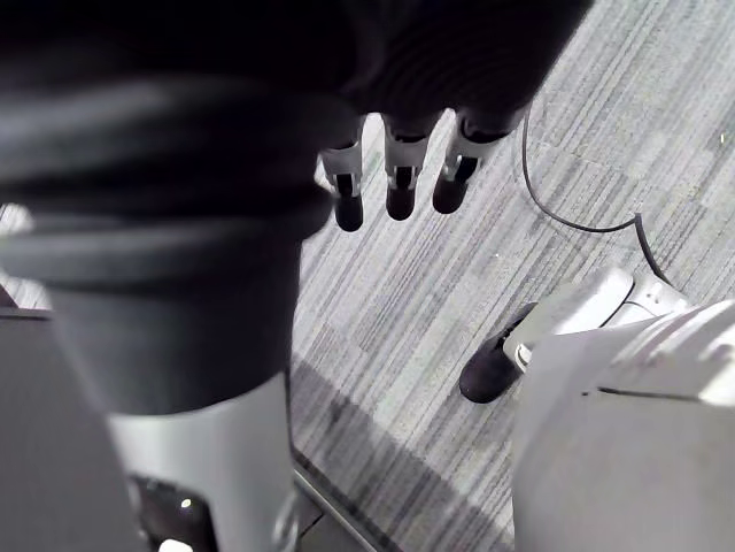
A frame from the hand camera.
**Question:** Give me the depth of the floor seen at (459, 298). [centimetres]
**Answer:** About 64.9 cm from the camera.

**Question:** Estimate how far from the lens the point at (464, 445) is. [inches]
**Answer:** The depth is 24.1 in.

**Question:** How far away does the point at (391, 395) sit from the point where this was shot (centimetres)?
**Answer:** Approximately 66.6 cm.

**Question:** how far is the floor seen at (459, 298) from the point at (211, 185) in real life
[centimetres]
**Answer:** Roughly 63.5 cm.

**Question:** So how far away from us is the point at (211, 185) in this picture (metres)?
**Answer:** 0.052 m or so.

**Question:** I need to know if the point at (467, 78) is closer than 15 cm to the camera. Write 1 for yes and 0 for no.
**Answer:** 1

